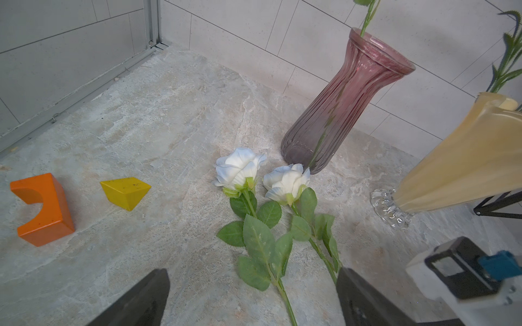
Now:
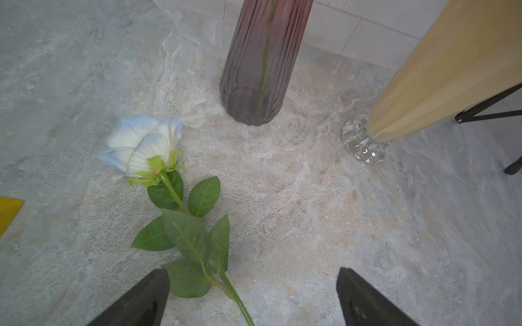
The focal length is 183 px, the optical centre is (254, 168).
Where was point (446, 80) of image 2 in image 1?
[460, 172]
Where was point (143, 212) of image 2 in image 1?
[222, 216]
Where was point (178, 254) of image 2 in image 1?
[245, 254]
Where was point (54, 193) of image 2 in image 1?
[169, 186]
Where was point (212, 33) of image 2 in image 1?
[276, 102]
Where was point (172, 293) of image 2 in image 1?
[239, 282]
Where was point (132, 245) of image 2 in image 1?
[215, 237]
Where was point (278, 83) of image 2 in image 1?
[330, 147]
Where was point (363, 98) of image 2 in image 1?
[389, 173]
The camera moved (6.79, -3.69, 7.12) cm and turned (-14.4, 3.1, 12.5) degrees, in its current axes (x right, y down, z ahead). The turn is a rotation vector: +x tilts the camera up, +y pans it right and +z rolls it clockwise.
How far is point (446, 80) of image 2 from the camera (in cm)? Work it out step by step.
Same point in image 1: (460, 172)
Lens distortion: small
With the camera's turn undone = (460, 172) rotated by (14.4, -3.1, -12.5) degrees = (441, 82)
Shift in x = 441 − 446 = -5 px, too small to triangulate
Estimated depth ≈ 20.3 cm
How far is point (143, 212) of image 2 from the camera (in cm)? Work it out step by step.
Same point in image 1: (222, 216)
Lens distortion: small
With the camera's turn undone = (222, 216) rotated by (14.4, -3.1, -12.5) degrees = (219, 176)
Shift in x = 219 − 143 = 76 px
Pixels from centre = 219 − 254 = -35 px
Depth = (focal length × move right − pixels from centre × move ahead) / shift = (183 × 6.79 − (-35) × 7.12) / 76 = (1242.57 − (-249.2)) / 76 = 1491.77 / 76 = 19.6 cm
